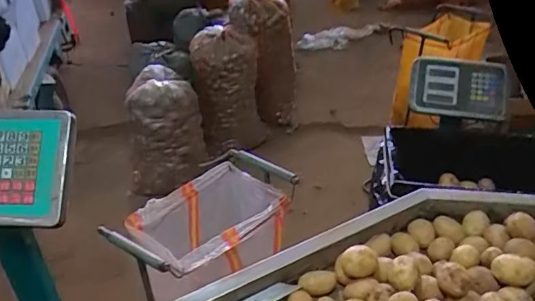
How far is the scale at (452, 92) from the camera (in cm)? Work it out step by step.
Endpoints: (410, 82), (507, 93)
Real size ~ 25.1 cm
Size in the image = sqrt((507 - 410)**2 + (93 - 82)**2) = 98 px
Focal length ~ 480 px
Distance = focal length * real size / size in the image = 480 * 25.1 / 98 = 122.9 cm
